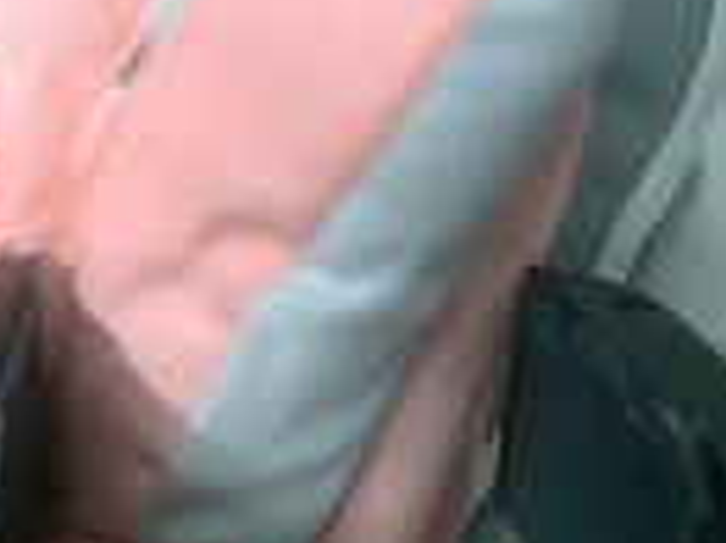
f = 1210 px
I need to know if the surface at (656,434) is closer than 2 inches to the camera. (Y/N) N
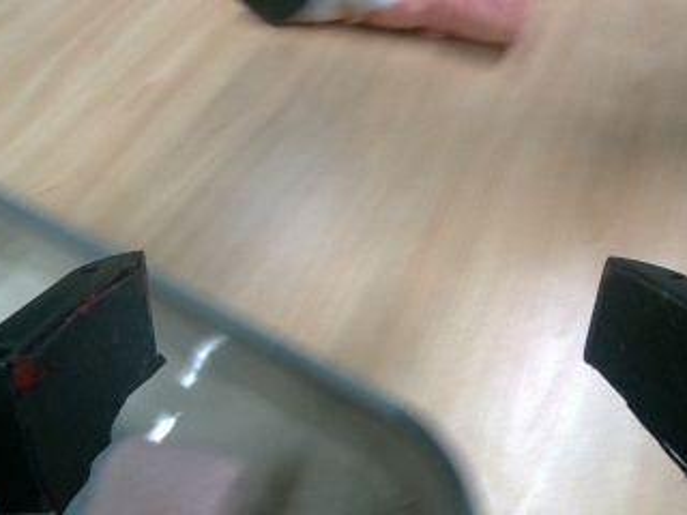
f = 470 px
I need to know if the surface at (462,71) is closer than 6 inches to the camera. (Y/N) N
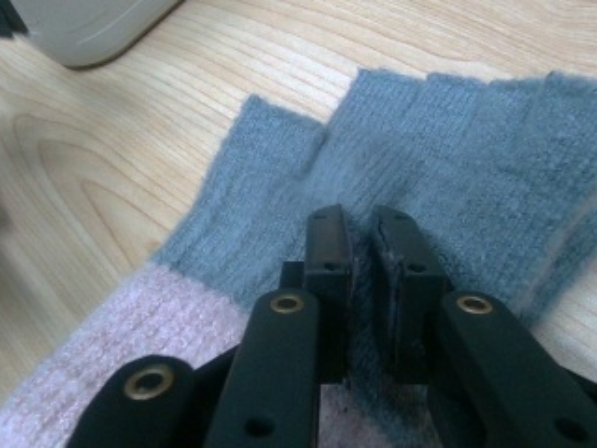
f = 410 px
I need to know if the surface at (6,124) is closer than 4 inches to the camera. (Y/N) N
